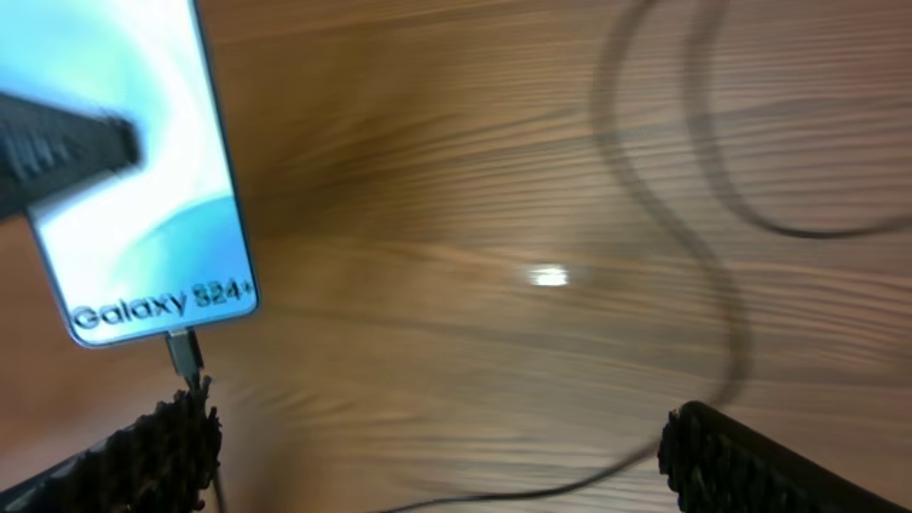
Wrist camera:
1. right shift needed to reach the phone at column 103, row 57? True or false?
False
2. From the camera, how far is the phone at column 103, row 57, in centimeters?
16.6
